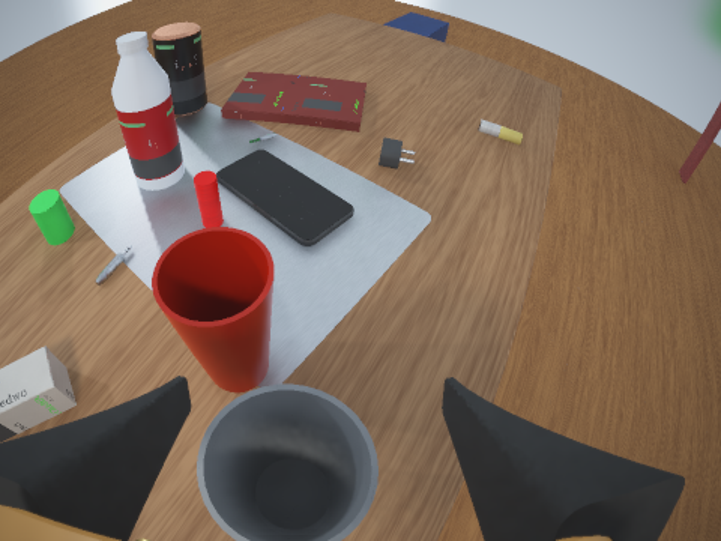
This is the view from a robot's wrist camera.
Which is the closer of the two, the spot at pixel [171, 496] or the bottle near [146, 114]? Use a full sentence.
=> Comparing the spot at pixel [171, 496] with the bottle near [146, 114], the nearer to the camera is the spot at pixel [171, 496].
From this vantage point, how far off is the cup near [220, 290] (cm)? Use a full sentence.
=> From where the picture was taken, the cup near [220, 290] is about 25.9 cm away.
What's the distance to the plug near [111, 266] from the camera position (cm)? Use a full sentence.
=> Along the camera's viewing axis, the plug near [111, 266] is 32.0 cm out.
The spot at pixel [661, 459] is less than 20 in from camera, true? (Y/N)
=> N.
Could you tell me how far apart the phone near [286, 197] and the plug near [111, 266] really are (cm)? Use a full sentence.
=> The phone near [286, 197] and the plug near [111, 266] sit about 18.5 cm from each other.
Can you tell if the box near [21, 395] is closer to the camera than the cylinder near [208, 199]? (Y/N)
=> Y.
